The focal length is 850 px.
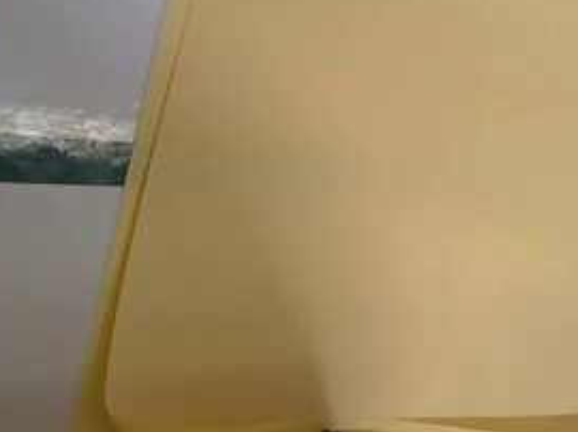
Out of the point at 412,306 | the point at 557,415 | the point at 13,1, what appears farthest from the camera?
the point at 557,415

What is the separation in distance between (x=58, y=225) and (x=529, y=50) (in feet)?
0.21

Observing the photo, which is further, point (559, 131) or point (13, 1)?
point (559, 131)

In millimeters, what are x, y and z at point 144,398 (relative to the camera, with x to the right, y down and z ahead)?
(-14, 17, 83)

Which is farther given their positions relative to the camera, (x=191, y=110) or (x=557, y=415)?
(x=557, y=415)

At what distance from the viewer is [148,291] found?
0.08m

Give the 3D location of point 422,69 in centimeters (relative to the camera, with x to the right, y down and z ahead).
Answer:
(1.5, -1.7, 9.6)

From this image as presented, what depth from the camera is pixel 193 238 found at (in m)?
0.08

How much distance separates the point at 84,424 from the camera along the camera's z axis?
8.0cm

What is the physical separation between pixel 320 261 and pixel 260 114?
0.059ft

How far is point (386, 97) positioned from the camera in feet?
0.31

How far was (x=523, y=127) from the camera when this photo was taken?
0.11m

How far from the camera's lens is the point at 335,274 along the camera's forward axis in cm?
9.3

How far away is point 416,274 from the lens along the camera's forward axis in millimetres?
101

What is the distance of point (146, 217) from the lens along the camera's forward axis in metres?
0.08

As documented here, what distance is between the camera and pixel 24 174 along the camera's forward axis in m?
0.07

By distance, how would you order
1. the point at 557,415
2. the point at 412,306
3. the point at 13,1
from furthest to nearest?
the point at 557,415 → the point at 412,306 → the point at 13,1

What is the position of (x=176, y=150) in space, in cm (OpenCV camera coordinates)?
(-1.1, -0.6, 8.0)

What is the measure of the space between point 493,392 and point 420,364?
0.050 ft

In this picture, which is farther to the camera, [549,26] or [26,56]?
[549,26]

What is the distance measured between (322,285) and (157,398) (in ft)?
0.07

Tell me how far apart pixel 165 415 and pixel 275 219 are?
2.2cm

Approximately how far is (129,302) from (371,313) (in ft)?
0.10
